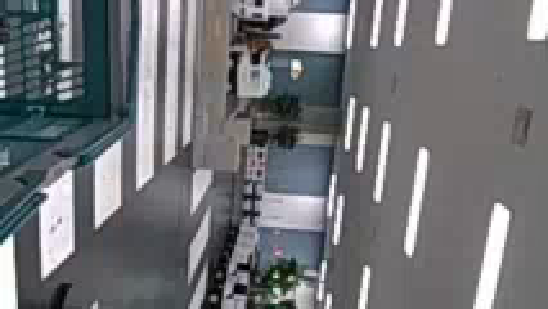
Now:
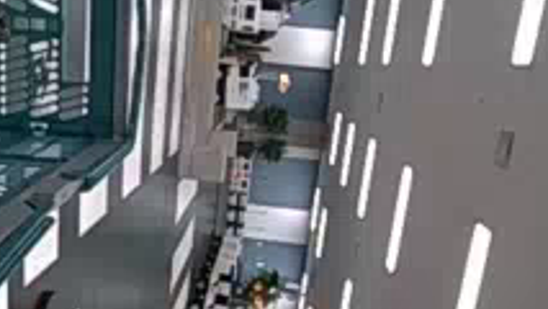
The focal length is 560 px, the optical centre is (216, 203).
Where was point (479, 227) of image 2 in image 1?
[498, 207]
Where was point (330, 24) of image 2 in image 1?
[341, 8]
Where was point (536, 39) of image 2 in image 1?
out of view
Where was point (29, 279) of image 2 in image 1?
[46, 272]
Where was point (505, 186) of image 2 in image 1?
[523, 164]
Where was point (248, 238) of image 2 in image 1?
[264, 226]
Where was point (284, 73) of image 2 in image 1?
[295, 59]
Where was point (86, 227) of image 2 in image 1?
[101, 220]
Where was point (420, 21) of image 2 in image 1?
[432, 1]
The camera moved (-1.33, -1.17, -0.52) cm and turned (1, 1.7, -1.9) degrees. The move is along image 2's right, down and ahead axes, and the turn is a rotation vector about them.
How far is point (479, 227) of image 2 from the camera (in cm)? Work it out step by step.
Match in image 1: (498, 207)
Lens distortion: small
Without the rotation = (498, 207) rotated by (-1, -1.7, 1.9) degrees = (477, 226)
Shift in x = 477 - 479 = -2 px, too small to triangulate
Depth by eye ≈ 410.2 cm
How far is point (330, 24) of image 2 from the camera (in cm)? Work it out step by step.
Match in image 1: (341, 8)
Lens distortion: small
Without the rotation = (341, 8) rotated by (-1, -1.7, 1.9) degrees = (329, 24)
Shift in x = 329 - 330 = -1 px, too small to triangulate
Depth by eye ≈ 1143.7 cm
